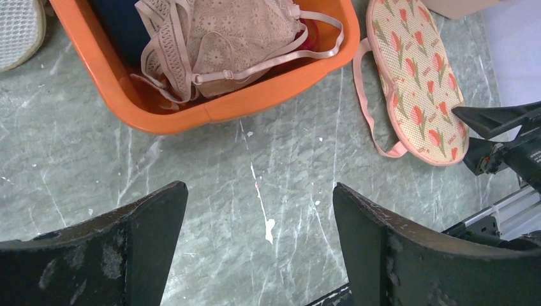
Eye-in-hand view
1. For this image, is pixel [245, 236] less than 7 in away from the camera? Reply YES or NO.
NO.
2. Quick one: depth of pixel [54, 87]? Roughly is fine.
Looks like 29 cm.
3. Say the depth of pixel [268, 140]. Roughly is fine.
38 cm or so.
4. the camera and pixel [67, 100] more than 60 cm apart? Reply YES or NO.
NO.
